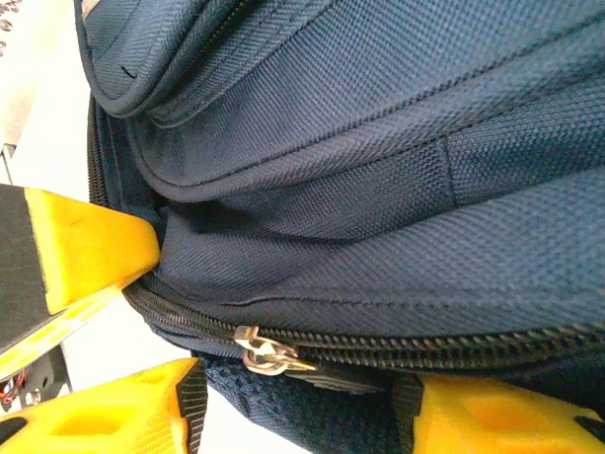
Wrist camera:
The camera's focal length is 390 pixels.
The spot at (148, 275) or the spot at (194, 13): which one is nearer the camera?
spot at (194, 13)
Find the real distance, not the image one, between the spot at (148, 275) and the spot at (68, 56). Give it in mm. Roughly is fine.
433
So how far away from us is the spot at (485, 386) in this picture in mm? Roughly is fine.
73
